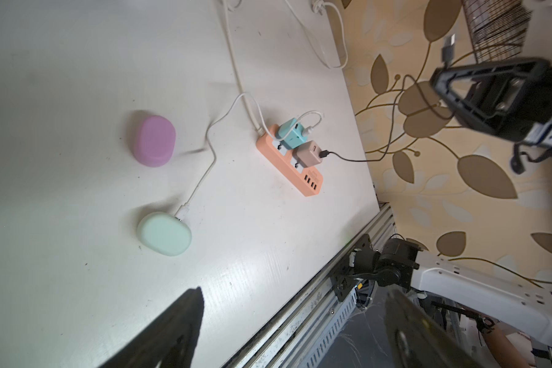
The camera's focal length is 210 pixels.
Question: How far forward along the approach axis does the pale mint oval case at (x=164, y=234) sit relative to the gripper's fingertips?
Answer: Looks like 12.6cm.

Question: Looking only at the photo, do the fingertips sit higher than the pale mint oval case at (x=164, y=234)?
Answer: No.

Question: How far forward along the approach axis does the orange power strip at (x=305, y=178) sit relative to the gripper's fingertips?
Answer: Looks like 31.3cm.

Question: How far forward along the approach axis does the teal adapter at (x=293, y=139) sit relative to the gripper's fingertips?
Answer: Looks like 29.1cm.

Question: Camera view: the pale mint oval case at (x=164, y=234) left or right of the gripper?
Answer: From what I can see, left.

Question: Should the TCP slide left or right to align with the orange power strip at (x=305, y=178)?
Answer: The orange power strip at (x=305, y=178)? right.

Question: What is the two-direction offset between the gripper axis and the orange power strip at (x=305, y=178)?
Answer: Go 2.5cm to the right and 9.1cm down.

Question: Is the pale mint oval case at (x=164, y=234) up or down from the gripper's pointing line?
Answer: Move down.

